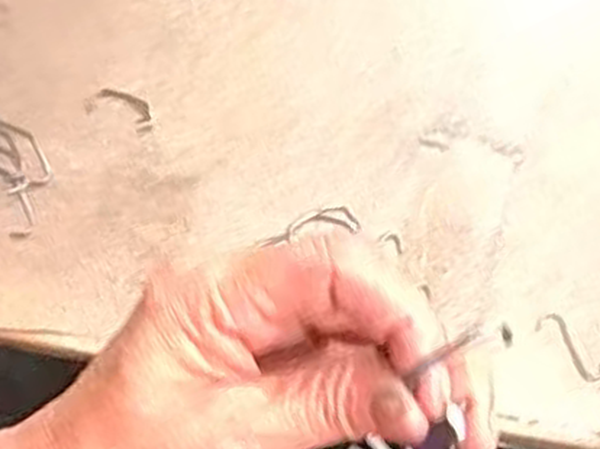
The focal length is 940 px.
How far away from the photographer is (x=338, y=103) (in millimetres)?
473

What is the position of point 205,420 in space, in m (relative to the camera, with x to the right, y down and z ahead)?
(-0.022, 0.046, 0.222)

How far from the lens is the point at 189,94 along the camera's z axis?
0.481 metres

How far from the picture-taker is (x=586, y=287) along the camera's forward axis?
433 millimetres

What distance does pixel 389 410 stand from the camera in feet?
0.679

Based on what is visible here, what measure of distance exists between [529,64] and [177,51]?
6.89 inches

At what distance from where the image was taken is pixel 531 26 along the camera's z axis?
485mm

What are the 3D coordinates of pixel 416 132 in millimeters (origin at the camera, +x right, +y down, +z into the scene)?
(57, -44, 465)

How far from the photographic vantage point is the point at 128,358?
228 mm

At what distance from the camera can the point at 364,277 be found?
209mm

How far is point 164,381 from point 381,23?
30.7 centimetres

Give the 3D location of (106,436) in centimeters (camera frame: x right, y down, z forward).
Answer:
(-4.6, 5.1, 22.7)

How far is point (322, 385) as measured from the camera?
0.219 metres

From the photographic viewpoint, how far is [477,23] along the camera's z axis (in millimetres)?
486
